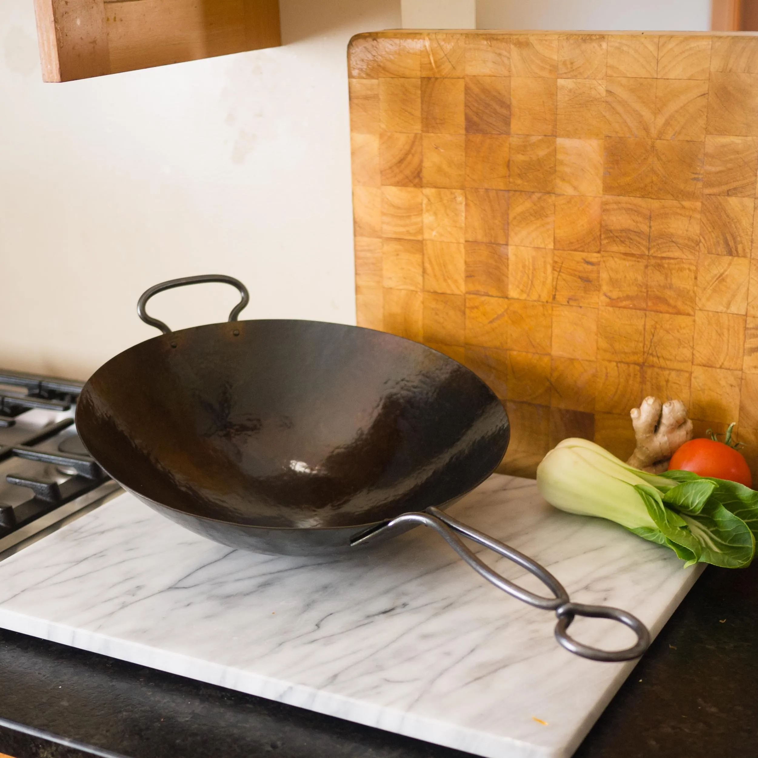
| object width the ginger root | 0.06 m. |
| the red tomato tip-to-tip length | 0.06 m. |
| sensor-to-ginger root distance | 1.24 m. |
